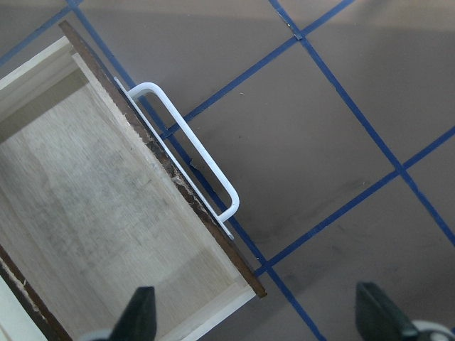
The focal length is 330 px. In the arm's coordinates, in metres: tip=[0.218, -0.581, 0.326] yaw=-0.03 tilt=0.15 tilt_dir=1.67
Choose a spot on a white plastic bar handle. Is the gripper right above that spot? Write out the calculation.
White plastic bar handle: pixel (144, 88)
Where the gripper would land: (244, 220)
Error right in the picture ≈ -0.100 m
Error up in the picture ≈ 0.152 m
Picture right, in the arm's axes = (cos(yaw), sin(yaw)) = (cos(-0.03), sin(-0.03)) = (1.000, -0.030)
Picture up, in the arm's axes = (-sin(yaw), cos(yaw)) = (0.030, 1.000)
Move = error right · picture right + error up · picture up = -0.100 · (1.000, -0.030) + 0.152 · (0.030, 1.000) = (-0.095, 0.155) m
Goal = tip + move = (0.218, -0.581) + (-0.095, 0.155) = (0.123, -0.426) m
Distance to move = √((-0.095)² + 0.155²) = 0.182 m
Lined up (within 0.02 m)? 0.182 ≥ 0.02, so no
